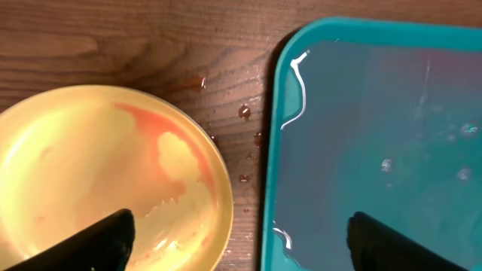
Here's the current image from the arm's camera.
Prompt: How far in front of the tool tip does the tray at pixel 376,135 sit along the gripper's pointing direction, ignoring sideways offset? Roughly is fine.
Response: Something like 130 mm.

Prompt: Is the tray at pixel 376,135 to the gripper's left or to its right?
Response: From what I can see, right.

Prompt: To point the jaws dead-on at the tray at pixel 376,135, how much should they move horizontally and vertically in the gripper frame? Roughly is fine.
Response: In the gripper's frame, pointing the fingers straight at the tray at pixel 376,135 calls for a shift of 124 mm right and 25 mm down.

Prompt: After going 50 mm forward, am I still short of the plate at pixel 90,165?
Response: yes

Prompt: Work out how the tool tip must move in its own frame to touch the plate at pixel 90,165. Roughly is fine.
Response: It's 119 mm left, 33 mm down and 90 mm forward.

